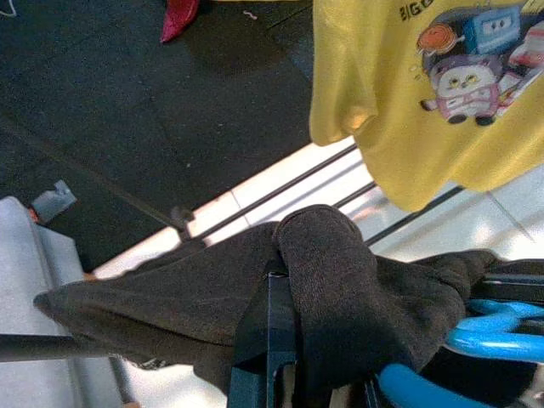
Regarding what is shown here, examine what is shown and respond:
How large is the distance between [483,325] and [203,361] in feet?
0.306

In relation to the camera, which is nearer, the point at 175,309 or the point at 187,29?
the point at 175,309

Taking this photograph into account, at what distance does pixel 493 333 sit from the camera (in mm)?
100

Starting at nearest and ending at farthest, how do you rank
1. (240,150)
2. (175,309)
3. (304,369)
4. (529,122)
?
(304,369) < (175,309) < (529,122) < (240,150)

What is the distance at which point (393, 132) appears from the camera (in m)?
0.449

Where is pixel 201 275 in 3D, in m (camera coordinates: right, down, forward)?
(-0.030, 0.031, 0.143)

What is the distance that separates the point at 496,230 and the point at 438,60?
0.538 m

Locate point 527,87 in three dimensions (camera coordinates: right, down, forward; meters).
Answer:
(0.283, -0.126, 0.376)

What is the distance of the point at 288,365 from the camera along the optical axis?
67 mm

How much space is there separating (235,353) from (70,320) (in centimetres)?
12.0

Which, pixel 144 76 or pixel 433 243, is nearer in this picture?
pixel 433 243

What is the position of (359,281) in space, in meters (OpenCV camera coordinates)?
(0.021, 0.020, 0.084)

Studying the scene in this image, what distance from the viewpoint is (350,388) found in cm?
6.4

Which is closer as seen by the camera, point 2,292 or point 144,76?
point 2,292

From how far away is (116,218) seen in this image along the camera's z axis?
37.92 inches

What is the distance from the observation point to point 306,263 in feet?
0.310

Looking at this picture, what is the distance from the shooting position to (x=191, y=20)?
44.99 inches

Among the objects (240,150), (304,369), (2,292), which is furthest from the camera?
(240,150)

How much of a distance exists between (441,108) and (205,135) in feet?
2.347

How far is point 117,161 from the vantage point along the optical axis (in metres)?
1.021

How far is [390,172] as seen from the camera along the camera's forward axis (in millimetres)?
531

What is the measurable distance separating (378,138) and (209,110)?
26.50 inches

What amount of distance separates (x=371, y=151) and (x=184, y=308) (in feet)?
1.383
